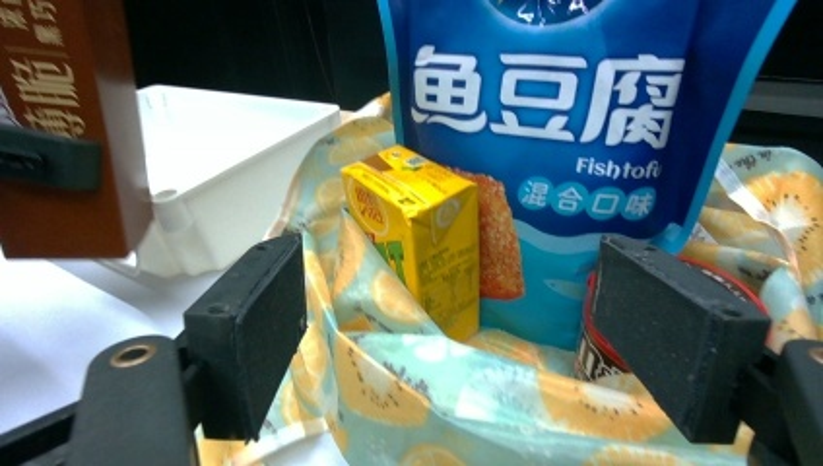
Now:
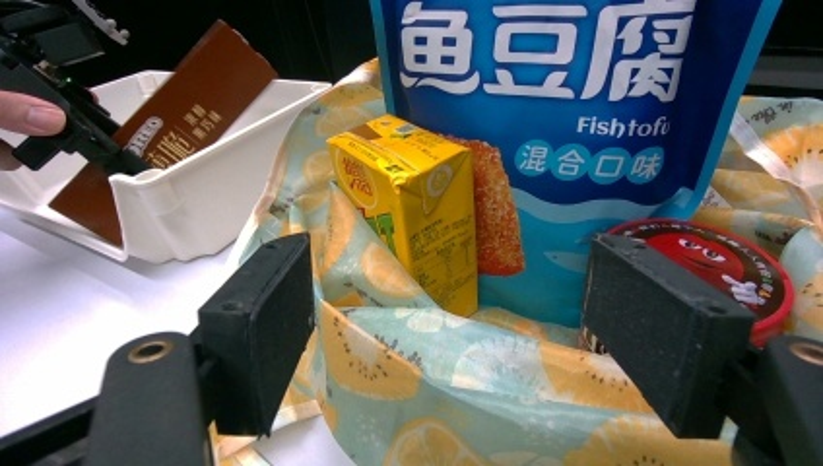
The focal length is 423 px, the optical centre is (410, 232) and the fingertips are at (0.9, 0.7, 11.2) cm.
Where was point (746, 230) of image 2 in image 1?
[730, 265]
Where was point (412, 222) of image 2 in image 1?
[421, 250]
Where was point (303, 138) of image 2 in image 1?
[317, 166]
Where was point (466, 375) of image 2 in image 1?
[470, 403]
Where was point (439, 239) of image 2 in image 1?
[445, 266]
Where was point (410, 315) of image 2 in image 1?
[417, 342]
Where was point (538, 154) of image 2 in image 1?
[540, 190]
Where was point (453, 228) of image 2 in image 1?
[458, 255]
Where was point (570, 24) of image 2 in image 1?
[571, 74]
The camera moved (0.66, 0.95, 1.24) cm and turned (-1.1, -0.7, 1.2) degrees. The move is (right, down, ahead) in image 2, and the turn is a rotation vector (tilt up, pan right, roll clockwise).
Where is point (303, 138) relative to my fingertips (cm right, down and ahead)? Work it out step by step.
Same point in image 1: (317, 166)
Lens distortion: small
Without the rotation = (317, 166) rotated by (1.1, 0.7, -1.2) degrees = (321, 160)
Disparity in y = 160 - 138 = 22 px
Pixels from centre = 160 - 232 = -72 px
Depth = (focal length * move down - pixels from centre * move ahead) / disparity = (423 * 0.95 - (-72) * 1.24) / 22 = (401.85 - (-89.28)) / 22 = 491.13 / 22 = 22.3 cm
Right of the camera = (x - centre x) * depth / focal length = (303 - 410) * 22.3 / 423 = -5.6 cm
Down from the camera = (y - centre y) * depth / focal length = (138 - 232) * 22.3 / 423 = -5.0 cm
From the fingertips = (right, down, depth) - fingertips = (-5.6, -5.0, 22.3) - (0.9, 0.7, 11.2) = (-6.5, -5.7, 11.1) cm
Would closing now pinch that exact spot? no
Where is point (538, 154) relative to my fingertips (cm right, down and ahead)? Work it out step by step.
Same point in image 1: (540, 190)
Lens distortion: small
Without the rotation = (540, 190) rotated by (1.1, 0.7, -1.2) degrees = (545, 179)
Disparity in y = 179 - 154 = 25 px
Pixels from centre = 179 - 232 = -53 px
Depth = (focal length * move down - pixels from centre * move ahead) / disparity = (423 * 0.95 - (-53) * 1.24) / 25 = (401.85 - (-65.72)) / 25 = 467.57 / 25 = 18.7 cm
Right of the camera = (x - centre x) * depth / focal length = (538 - 410) * 18.7 / 423 = 5.7 cm
Down from the camera = (y - centre y) * depth / focal length = (154 - 232) * 18.7 / 423 = -3.4 cm
From the fingertips = (right, down, depth) - fingertips = (5.7, -3.4, 18.7) - (0.9, 0.7, 11.2) = (4.8, -4.1, 7.5) cm
Would closing now pinch that exact spot? no
